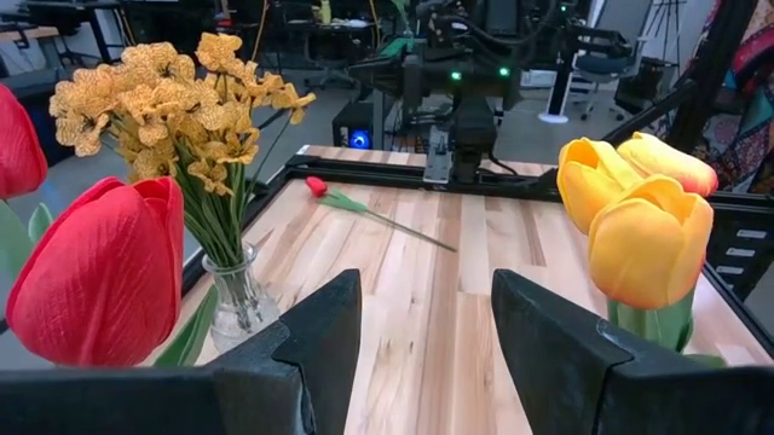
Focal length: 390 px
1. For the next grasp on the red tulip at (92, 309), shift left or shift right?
left
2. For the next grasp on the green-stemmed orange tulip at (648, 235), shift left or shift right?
right
